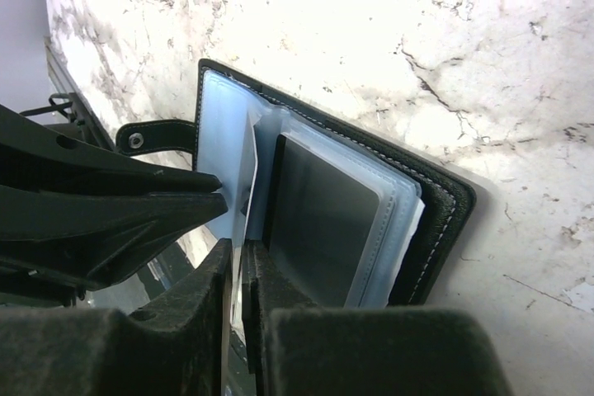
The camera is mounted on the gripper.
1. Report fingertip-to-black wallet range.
Approximately 80 millimetres.
